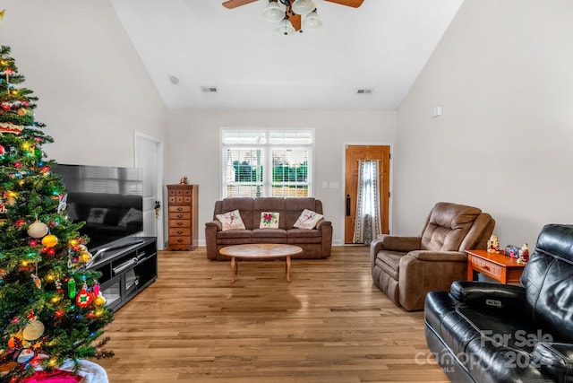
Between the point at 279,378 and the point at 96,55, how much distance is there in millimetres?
3831

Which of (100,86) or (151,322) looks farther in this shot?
(100,86)

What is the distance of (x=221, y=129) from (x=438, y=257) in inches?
173

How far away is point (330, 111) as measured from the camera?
5730 millimetres

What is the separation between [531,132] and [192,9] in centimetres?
409

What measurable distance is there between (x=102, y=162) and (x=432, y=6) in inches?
182

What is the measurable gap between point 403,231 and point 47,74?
18.2ft

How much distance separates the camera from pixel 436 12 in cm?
383

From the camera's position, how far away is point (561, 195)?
8.12 feet

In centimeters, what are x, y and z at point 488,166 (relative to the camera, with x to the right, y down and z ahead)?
(233, -29, 332)

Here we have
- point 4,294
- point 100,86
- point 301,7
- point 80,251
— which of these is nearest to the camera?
point 4,294

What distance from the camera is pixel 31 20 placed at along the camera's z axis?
243 cm

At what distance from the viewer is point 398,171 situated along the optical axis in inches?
223

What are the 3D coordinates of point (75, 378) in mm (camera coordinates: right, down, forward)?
(-1098, 974, 1501)

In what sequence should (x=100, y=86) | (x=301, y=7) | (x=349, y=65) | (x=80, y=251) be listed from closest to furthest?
(x=80, y=251)
(x=301, y=7)
(x=100, y=86)
(x=349, y=65)

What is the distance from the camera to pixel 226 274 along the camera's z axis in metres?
4.00

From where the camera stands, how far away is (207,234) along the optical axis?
4711 mm

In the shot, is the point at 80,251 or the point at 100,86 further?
the point at 100,86

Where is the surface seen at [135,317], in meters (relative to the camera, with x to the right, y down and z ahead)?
(-1.44, 1.20, 2.75)

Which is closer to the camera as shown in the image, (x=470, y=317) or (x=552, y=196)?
(x=470, y=317)

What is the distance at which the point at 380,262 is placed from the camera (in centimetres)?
345

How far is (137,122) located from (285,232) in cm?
289

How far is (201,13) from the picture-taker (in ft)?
12.4
